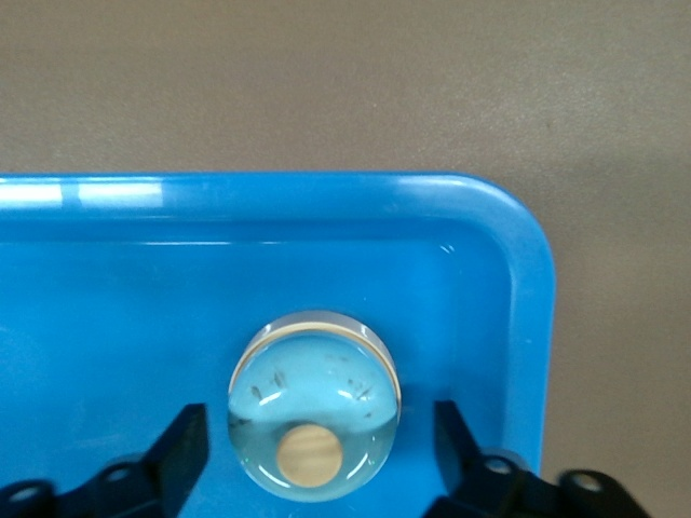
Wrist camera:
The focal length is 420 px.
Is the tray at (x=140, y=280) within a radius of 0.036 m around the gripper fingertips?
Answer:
no
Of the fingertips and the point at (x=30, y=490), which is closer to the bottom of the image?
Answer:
the point at (x=30, y=490)
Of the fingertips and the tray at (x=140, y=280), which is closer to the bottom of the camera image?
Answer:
the fingertips
